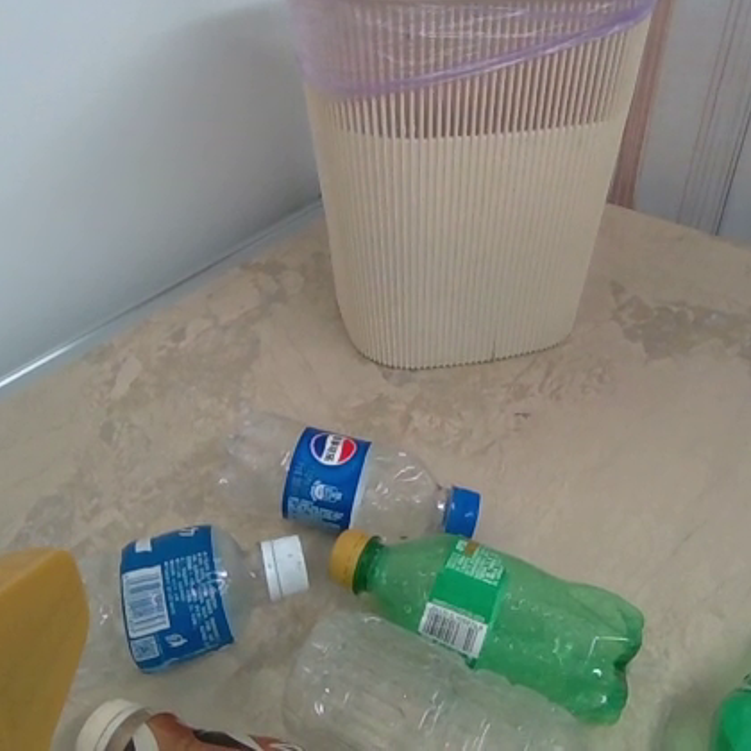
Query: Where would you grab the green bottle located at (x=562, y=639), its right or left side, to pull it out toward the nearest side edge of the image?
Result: right
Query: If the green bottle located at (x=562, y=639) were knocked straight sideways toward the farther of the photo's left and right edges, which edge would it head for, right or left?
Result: left
